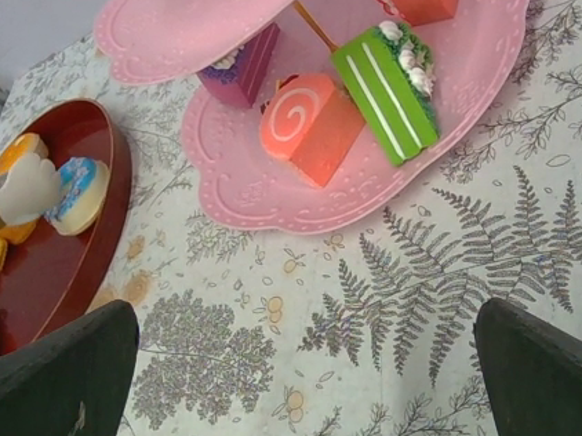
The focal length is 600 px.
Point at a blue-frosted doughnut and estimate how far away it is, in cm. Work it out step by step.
Location: (80, 192)
Opposite edges: (66, 235), (90, 159)
Apparent size = √((90 - 66)² + (235 - 159)²) = 80 px
Actual size ≈ 6.6 cm
Depth = focal length × actual size / apparent size = 600 × 6.6 / 80 = 49.5 cm
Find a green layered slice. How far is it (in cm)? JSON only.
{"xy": [390, 88], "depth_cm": 31.1}
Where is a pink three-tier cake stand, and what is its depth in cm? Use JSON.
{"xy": [484, 40], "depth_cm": 32.1}
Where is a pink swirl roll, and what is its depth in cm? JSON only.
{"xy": [312, 123], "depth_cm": 33.2}
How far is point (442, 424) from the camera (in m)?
0.258
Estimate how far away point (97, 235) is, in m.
0.461
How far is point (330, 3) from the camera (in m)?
0.422
